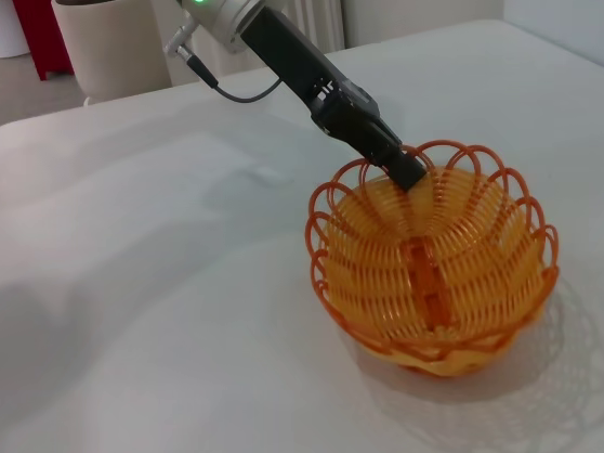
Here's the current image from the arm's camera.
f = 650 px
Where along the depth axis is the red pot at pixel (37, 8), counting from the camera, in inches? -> Around 89.9 inches.
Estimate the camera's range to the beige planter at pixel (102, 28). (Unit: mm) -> Around 1730 millimetres.
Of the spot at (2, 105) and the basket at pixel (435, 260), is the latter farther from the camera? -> No.
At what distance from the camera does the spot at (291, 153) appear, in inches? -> Around 21.1 inches.
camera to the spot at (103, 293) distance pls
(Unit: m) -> Around 0.410 metres.
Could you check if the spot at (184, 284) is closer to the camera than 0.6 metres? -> Yes.
